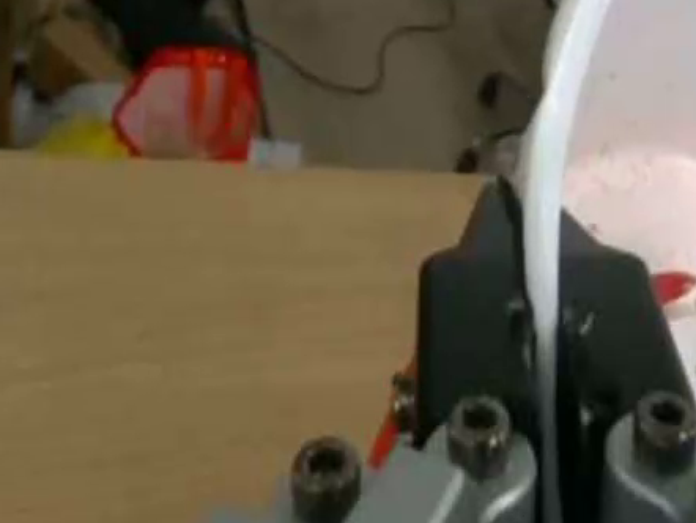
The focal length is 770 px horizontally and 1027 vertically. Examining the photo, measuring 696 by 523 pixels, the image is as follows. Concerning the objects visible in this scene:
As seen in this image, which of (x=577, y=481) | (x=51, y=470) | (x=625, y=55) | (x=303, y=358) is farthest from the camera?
(x=303, y=358)

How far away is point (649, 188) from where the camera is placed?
215 mm

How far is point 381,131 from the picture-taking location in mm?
2211

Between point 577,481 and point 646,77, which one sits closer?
point 577,481

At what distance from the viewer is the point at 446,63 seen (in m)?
2.538

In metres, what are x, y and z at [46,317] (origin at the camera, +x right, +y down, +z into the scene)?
(-0.183, 0.025, 0.501)

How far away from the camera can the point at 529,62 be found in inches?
105.91

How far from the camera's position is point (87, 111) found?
1546 mm

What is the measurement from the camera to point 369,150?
2149 millimetres

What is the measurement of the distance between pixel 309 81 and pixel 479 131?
53.4 cm

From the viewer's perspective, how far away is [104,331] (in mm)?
507

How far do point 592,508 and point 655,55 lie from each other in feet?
0.423

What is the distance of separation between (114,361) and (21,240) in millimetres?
95

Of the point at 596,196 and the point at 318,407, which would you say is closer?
the point at 596,196

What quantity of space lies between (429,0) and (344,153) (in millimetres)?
857

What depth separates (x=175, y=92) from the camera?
1.500 m

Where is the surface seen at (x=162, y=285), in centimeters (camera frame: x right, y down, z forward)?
(-12.2, 1.2, 54.3)

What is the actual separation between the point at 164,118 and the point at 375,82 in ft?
3.208

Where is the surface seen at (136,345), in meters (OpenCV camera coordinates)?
(-0.131, 0.040, 0.510)

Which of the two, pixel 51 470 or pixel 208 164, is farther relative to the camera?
pixel 208 164

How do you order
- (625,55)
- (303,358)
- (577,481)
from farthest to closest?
(303,358) → (625,55) → (577,481)

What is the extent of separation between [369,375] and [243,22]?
154.7 cm

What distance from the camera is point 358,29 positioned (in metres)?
2.492
